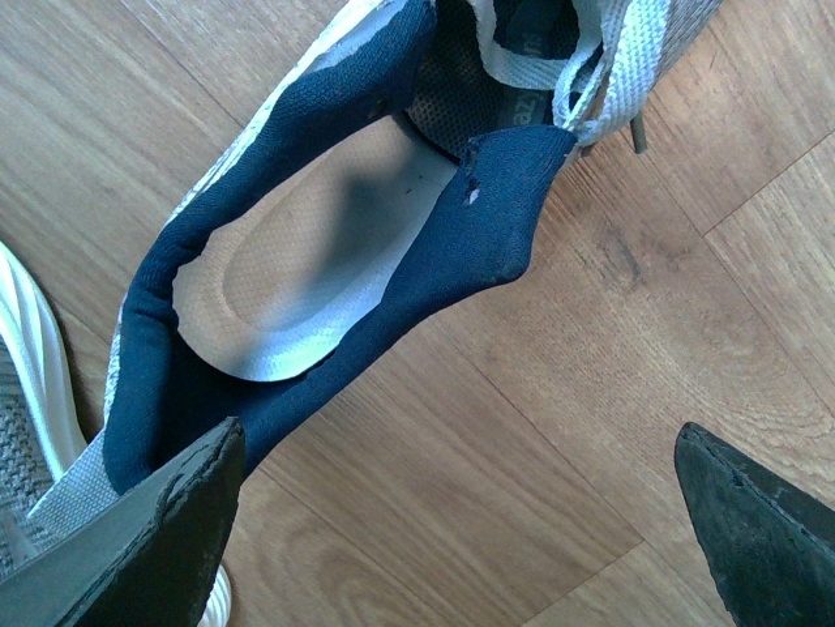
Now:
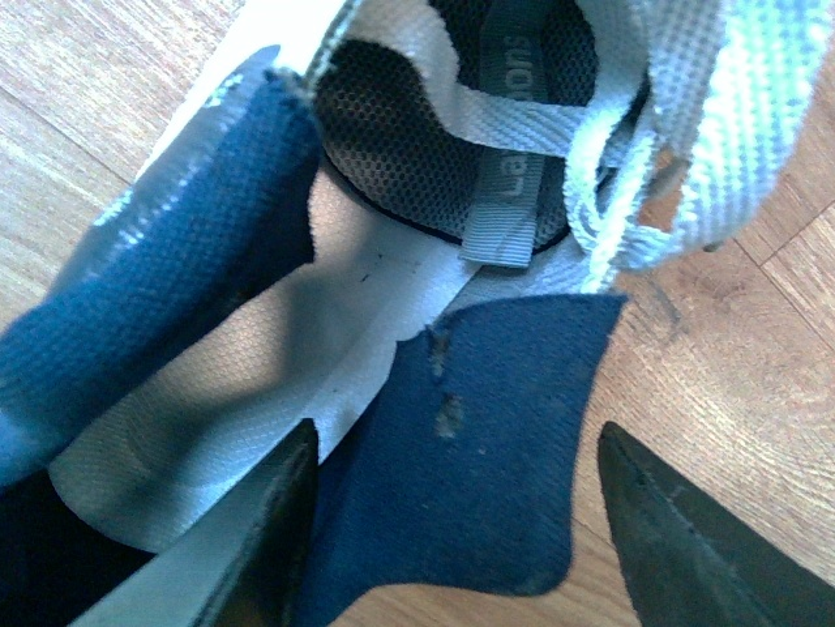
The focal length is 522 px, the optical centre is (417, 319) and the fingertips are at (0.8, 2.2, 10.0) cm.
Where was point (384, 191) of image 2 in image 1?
[431, 125]
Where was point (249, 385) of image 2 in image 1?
[309, 260]
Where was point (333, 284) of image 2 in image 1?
[383, 192]
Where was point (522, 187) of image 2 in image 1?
[530, 120]
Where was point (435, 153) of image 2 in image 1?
[472, 100]
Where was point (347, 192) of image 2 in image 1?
[404, 128]
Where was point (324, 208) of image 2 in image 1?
[385, 137]
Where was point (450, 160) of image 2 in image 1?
[482, 106]
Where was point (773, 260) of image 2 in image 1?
[712, 232]
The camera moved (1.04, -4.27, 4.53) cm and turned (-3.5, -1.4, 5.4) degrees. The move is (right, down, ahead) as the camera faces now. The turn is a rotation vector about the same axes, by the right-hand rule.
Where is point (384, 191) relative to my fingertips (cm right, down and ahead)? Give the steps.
Match in image 1: (431, 125)
Lens distortion: small
With the camera's turn undone = (431, 125) rotated by (3.5, 1.4, -5.4) degrees = (424, 87)
Disparity in y = 87 − 191 = -104 px
Pixels from centre = 87 − 319 = -232 px
Depth = (focal length × move down − pixels from centre × move ahead) / disparity = (522 × (-4.27) − (-232) × 4.53) / (-104) = (-2228.94 − (-1050.96)) / (-104) = -1177.98 / (-104) = 11.3 cm
Right of the camera = (x − centre x) × depth / focal length = (384 − 417) × 11.3 / 522 = -0.7 cm
Down from the camera = (y − centre y) × depth / focal length = (191 − 319) × 11.3 / 522 = -2.8 cm
Offset = (right, down, depth) − fingertips = (-0.7, -2.8, 11.3) − (0.8, 2.2, 10.0) = (-1.5, -5.0, 1.3) cm
Between the fingers? no
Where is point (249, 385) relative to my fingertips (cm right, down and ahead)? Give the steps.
Match in image 1: (309, 260)
Lens distortion: small
With the camera's turn undone = (309, 260) rotated by (3.5, 1.4, -5.4) degrees = (315, 238)
Disparity in y = 238 − 385 = -147 px
Pixels from centre = 238 − 319 = -81 px
Depth = (focal length × move down − pixels from centre × move ahead) / disparity = (522 × (-4.27) − (-81) × 4.53) / (-147) = (-2228.94 − (-366.93)) / (-147) = -1862.01 / (-147) = 12.7 cm
Right of the camera = (x − centre x) × depth / focal length = (249 − 417) × 12.7 / 522 = -4.1 cm
Down from the camera = (y − centre y) × depth / focal length = (385 − 319) × 12.7 / 522 = 1.6 cm
Offset = (right, down, depth) − fingertips = (-4.1, 1.6, 12.7) − (0.8, 2.2, 10.0) = (-4.9, -0.6, 2.7) cm
Between the fingers? no
